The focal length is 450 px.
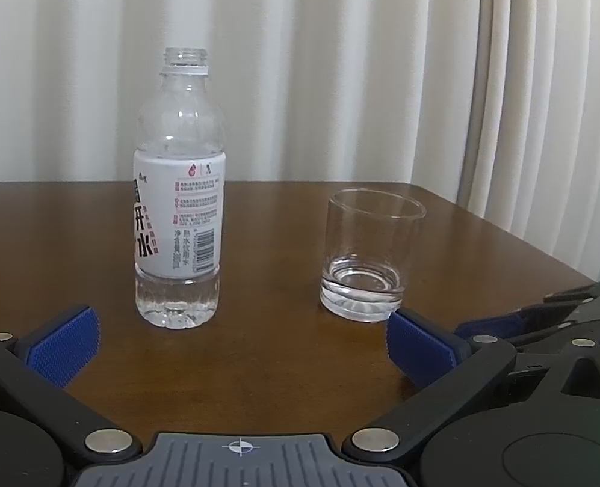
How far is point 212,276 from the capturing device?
29.6 cm

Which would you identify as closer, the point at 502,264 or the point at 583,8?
the point at 502,264

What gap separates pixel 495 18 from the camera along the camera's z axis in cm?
71.2

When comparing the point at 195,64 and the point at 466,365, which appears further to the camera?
the point at 195,64

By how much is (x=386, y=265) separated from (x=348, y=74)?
1.521 feet

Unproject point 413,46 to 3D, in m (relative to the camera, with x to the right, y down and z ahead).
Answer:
(0.201, -0.329, 0.709)

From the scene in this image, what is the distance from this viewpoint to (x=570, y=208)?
100.2 centimetres

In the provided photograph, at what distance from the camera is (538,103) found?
810 millimetres

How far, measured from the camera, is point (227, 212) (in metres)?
0.527

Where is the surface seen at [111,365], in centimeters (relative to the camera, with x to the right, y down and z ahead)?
(-11.0, 7.4, 24.8)

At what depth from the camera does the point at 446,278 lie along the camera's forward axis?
0.425m

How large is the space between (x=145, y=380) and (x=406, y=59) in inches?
26.46

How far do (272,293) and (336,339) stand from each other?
0.242 feet

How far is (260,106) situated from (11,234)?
0.422 m

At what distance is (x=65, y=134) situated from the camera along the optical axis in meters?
0.557

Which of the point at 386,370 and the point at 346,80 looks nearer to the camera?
the point at 386,370

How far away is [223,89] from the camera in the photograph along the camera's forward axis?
2.133 feet

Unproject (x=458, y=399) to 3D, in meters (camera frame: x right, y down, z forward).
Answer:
(0.029, 0.028, 0.076)

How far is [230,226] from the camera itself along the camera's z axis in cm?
48.7

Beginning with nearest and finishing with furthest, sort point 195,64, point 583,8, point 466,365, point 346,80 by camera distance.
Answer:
point 466,365 → point 195,64 → point 346,80 → point 583,8

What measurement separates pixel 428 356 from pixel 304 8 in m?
0.666

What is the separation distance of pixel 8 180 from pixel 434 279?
56.7cm

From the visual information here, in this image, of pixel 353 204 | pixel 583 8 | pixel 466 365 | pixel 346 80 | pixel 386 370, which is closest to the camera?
pixel 466 365
